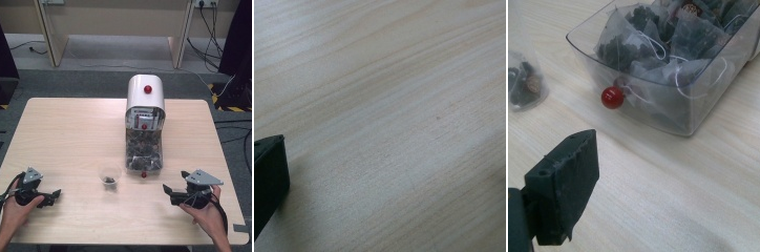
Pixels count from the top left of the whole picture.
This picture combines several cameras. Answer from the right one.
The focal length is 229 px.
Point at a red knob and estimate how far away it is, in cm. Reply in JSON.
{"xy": [612, 97], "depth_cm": 17.3}
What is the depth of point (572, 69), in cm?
26.1
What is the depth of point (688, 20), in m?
0.208
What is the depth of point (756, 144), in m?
0.185
